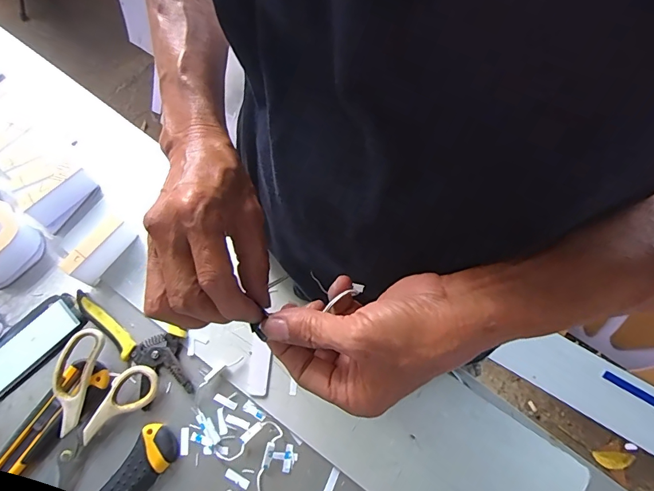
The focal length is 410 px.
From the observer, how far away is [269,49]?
0.862ft

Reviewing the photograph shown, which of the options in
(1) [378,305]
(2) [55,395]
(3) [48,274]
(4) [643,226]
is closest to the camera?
(1) [378,305]

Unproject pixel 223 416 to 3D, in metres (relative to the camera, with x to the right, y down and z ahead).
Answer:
(-0.107, 0.176, 0.417)

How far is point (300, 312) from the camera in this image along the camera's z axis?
255 millimetres

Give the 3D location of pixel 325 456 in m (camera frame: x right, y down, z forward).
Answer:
(-0.002, 0.208, 0.404)

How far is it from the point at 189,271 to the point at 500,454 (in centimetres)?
35.3

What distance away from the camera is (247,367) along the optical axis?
1.417ft

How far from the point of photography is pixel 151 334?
1.453 feet

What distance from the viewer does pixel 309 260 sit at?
1.079 feet

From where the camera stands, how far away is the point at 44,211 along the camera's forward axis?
476 millimetres

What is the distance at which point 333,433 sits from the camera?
1.352 ft

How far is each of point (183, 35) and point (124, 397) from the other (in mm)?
358

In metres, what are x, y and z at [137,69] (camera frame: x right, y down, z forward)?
(-0.755, -0.698, 1.583)

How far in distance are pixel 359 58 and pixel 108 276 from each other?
1.314 ft

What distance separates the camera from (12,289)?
1.530ft

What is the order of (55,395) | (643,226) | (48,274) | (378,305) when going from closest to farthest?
(378,305) < (643,226) < (55,395) < (48,274)

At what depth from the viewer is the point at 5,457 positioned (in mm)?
383

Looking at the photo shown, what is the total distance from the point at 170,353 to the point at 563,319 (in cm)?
36.6

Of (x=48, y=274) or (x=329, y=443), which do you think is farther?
(x=48, y=274)

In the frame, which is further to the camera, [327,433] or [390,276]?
[327,433]

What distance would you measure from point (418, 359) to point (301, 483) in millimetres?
251

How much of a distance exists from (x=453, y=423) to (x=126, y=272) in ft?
1.300
